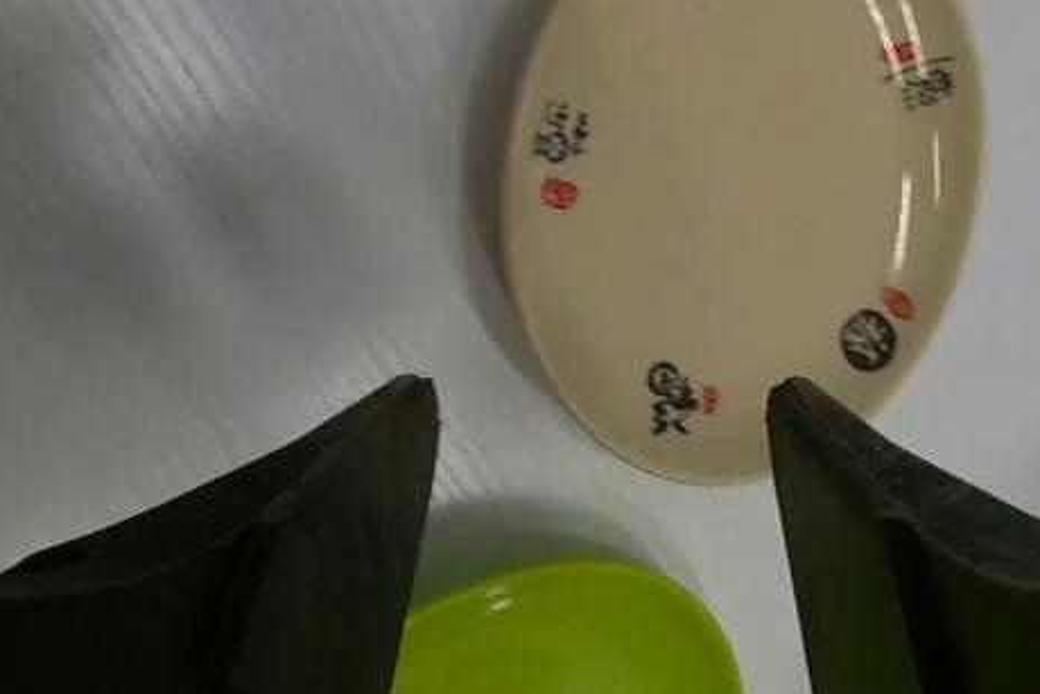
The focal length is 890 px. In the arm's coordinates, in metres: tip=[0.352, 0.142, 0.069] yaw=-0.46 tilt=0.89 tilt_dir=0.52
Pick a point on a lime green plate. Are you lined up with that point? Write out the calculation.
Lime green plate: at (568, 692)
Where the gripper would land if lowered vertically: (479, 340)
Error right in the picture ~ 0.019 m
Error up in the picture ~ -0.091 m
Picture right, in the arm's axes = (cos(yaw), sin(yaw)) = (cos(-0.46), sin(-0.46)) = (0.896, -0.444)
Picture up, in the arm's axes = (-sin(yaw), cos(yaw)) = (0.444, 0.896)
Move = error right * picture right + error up * picture up = 0.019 * (0.896, -0.444) + (-0.091) * (0.444, 0.896) = (-0.023, -0.090) m
Target = tip + move = (0.352, 0.142) + (-0.023, -0.090) = (0.329, 0.052) m
Distance to move = sqrt((-0.023)**2 + (-0.090)**2) = 0.093 m
Lined up (within 0.02 m)? 0.093 >= 0.02, so no
